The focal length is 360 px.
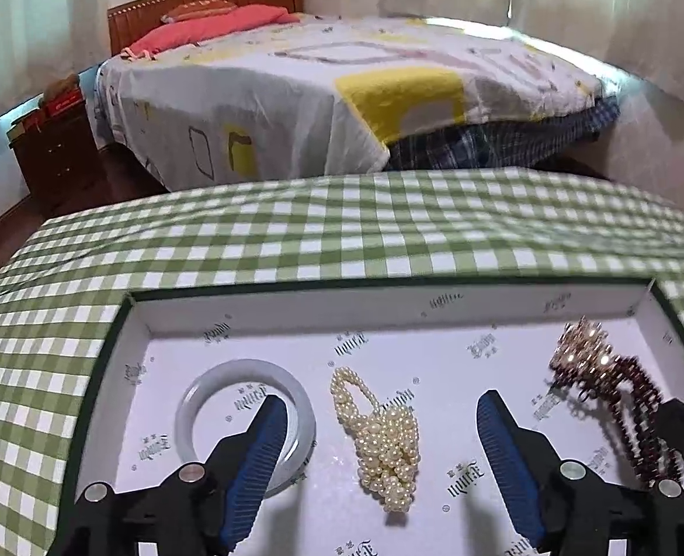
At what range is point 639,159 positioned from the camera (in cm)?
110.7

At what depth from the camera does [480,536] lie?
0.113 metres

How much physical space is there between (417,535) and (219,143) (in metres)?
0.630

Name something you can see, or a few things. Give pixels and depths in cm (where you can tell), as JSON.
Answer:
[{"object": "white box", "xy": [378, 304], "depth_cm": 18.5}, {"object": "limp cream pearl strand", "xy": [381, 438]}]

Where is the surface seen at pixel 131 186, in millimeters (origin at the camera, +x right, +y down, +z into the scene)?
(-1015, -451, 1469)

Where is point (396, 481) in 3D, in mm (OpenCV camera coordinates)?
(21, 81, 126)

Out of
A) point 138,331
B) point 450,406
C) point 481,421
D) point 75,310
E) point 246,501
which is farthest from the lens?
point 75,310

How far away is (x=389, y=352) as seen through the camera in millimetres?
184

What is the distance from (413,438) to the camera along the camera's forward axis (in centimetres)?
13.8

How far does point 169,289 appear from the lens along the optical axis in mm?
182

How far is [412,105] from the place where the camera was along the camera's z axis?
41.0cm

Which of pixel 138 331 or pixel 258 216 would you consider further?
pixel 258 216

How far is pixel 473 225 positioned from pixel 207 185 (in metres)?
0.617

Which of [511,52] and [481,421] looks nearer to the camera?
[481,421]

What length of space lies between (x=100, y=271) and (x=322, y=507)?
24.6cm

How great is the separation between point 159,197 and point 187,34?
1.606 metres

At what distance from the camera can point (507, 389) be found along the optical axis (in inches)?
6.43

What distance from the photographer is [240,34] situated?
1.366 m
